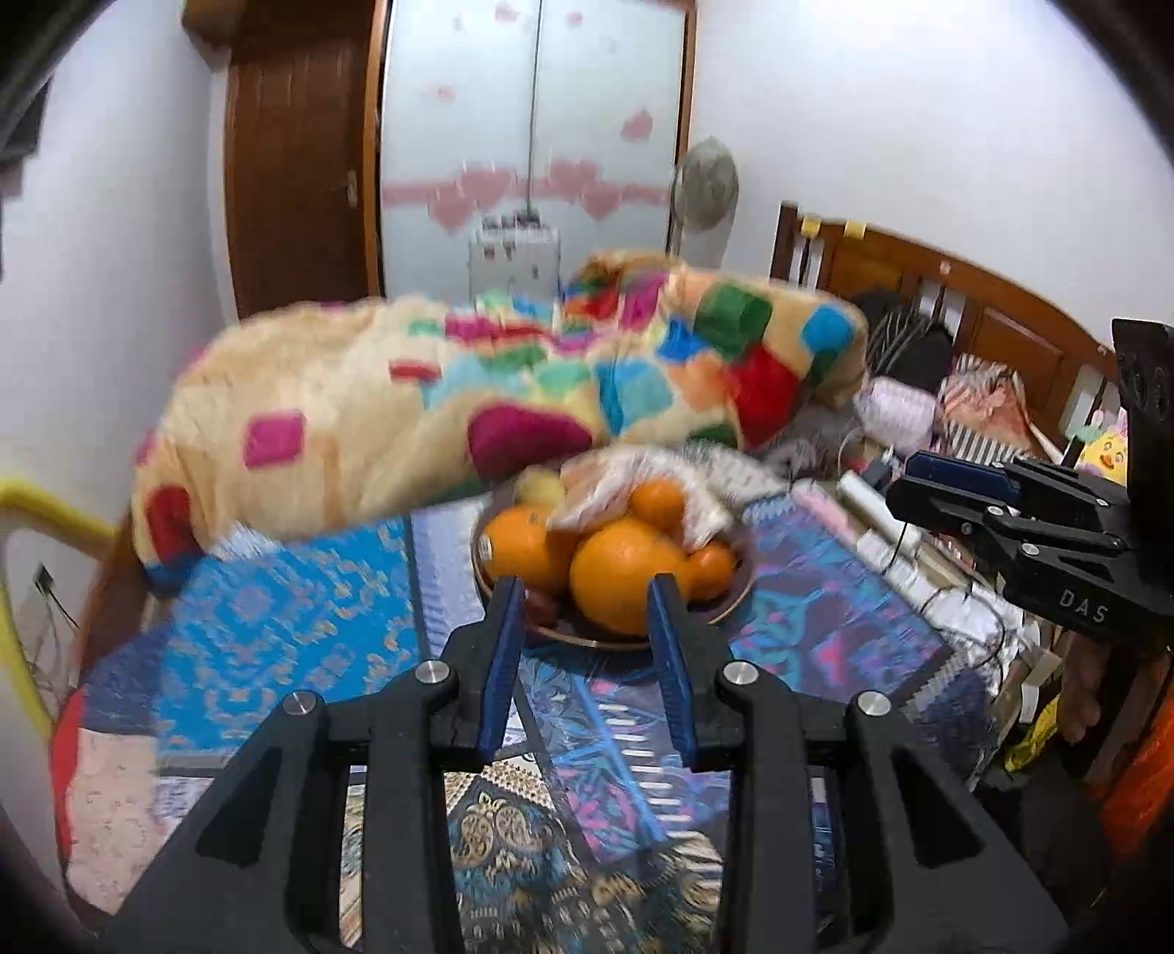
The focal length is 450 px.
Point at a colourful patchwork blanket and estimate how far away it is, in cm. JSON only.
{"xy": [315, 419], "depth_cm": 50.3}
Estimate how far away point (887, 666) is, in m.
0.227
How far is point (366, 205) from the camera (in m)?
1.506
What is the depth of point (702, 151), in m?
1.465
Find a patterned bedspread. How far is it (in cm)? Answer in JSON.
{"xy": [585, 842], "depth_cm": 15.3}
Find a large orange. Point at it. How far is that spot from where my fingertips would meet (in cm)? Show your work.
Where the fingertips would meet: pixel (588, 591), depth: about 13.1 cm
Large orange: pixel (613, 564), depth: about 22.1 cm
Forward = object depth - fingertip depth = 22.1 - 13.1 = 9.0 cm
Right of the fingertips: about 1.3 cm
Down from the fingertips: about 1.0 cm
Total distance = sqrt(forward^2 + right^2 + down^2) = sqrt(9.0^2 + 1.3^2 + 1.0^2) = 9.1 cm
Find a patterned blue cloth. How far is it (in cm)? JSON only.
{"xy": [320, 614], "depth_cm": 25.4}
